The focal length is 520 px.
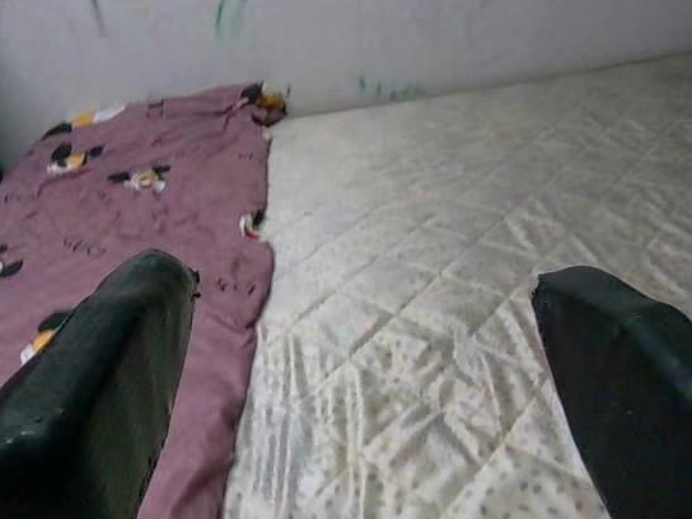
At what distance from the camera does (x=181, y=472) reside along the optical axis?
46.3 cm

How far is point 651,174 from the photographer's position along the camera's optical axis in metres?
0.85

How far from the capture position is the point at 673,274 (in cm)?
64.6

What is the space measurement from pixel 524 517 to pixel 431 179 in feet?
2.01

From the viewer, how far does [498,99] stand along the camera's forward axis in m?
1.21

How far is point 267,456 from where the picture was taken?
0.50 meters

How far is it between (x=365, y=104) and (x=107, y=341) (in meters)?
1.30

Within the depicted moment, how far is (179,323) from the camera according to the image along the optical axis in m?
0.09

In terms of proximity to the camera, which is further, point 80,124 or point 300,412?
point 80,124

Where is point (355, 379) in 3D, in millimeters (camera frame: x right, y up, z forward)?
(10, -133, 569)

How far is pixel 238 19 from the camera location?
3.871 ft

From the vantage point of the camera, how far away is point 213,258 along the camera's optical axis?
76.7 centimetres

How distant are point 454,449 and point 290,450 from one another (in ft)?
0.52

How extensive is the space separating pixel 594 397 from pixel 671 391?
0.063 feet

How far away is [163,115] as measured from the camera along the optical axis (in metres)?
1.21

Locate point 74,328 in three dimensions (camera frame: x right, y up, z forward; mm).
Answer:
(-36, -9, 66)

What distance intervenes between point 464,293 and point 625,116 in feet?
2.12

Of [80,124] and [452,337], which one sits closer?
[452,337]

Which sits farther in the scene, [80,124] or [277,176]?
[80,124]

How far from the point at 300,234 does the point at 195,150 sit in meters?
0.42

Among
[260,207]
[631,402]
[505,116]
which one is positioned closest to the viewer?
[631,402]

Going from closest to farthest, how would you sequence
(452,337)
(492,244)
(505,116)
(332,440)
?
1. (332,440)
2. (452,337)
3. (492,244)
4. (505,116)

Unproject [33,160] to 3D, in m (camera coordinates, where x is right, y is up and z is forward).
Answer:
(-0.709, 0.224, 1.138)
